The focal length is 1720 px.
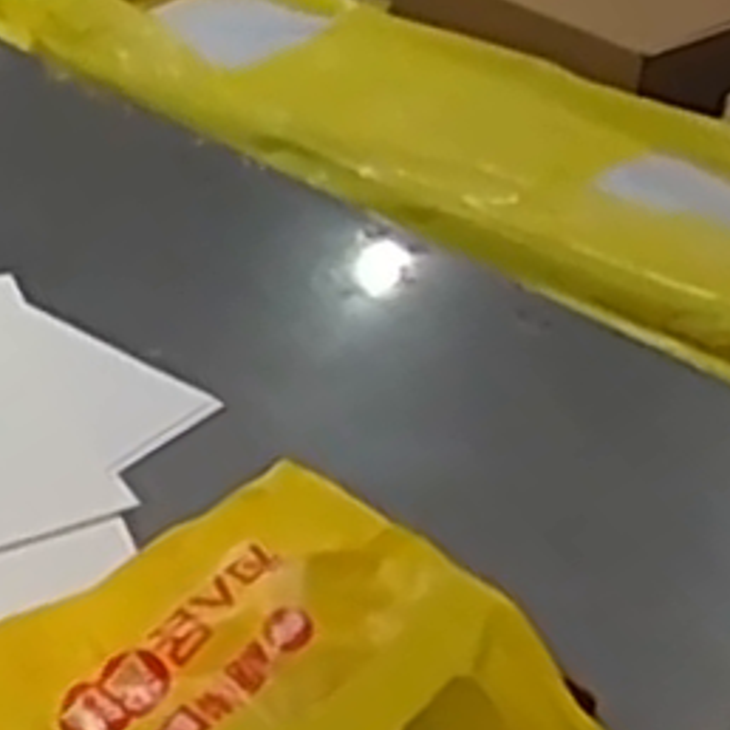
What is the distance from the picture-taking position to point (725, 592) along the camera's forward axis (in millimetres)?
934

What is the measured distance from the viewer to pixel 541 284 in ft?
3.90

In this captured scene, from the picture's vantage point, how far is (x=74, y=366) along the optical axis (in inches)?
40.21

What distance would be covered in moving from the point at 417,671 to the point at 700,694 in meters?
0.24

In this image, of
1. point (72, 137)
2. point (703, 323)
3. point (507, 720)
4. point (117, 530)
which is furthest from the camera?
point (72, 137)

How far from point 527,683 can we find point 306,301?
50.5 centimetres

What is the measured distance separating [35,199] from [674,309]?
1.514 feet

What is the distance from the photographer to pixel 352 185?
1257 mm

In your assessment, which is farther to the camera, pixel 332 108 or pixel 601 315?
pixel 332 108

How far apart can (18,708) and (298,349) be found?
1.587ft

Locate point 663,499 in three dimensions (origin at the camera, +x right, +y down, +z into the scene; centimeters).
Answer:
(16.6, 7.3, 98.5)

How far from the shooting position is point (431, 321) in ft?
3.66

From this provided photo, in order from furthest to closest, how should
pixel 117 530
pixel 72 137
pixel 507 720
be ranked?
pixel 72 137
pixel 117 530
pixel 507 720

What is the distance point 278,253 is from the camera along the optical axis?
1.20m

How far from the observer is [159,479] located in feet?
2.98

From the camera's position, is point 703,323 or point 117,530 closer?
point 117,530

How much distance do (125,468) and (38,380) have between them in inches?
5.21

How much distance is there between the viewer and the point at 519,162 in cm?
138.4

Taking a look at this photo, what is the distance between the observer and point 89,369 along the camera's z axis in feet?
3.33

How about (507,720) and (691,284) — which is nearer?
(507,720)

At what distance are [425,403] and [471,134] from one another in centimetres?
37.7

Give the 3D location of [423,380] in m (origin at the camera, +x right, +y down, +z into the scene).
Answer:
(0.036, 0.009, 1.076)

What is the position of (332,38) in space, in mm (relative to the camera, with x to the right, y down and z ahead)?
(-25, -257, 1341)
